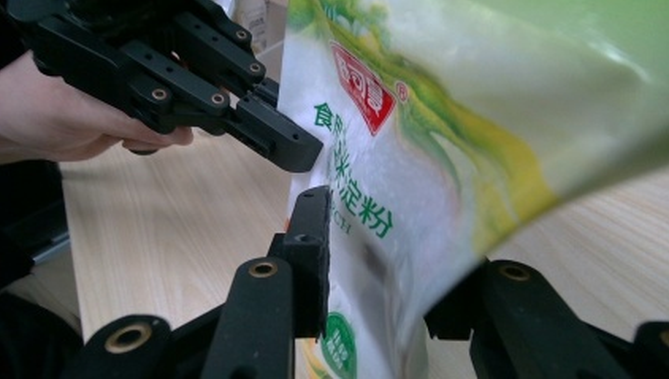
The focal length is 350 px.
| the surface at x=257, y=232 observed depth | 9.8 inches |
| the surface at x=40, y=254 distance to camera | 44.6 inches |
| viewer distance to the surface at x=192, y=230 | 10.3 inches |
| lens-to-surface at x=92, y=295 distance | 9.5 inches |
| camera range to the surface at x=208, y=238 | 10.0 inches |
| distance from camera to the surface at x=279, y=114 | 6.0 inches |
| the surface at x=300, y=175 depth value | 6.6 inches |
